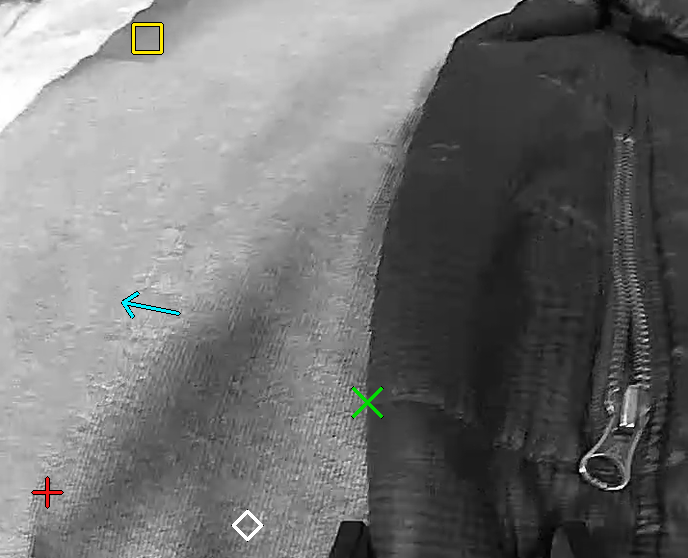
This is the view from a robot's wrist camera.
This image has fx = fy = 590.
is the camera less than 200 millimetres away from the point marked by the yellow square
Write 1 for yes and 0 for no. 0
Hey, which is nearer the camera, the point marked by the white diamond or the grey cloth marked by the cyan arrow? the point marked by the white diamond
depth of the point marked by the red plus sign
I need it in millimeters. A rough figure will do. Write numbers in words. one hundred thirty-two millimetres
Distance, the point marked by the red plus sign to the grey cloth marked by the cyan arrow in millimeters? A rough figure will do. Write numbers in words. sixty-one millimetres
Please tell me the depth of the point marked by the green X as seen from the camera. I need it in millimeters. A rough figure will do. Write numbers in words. one hundred twenty-eight millimetres
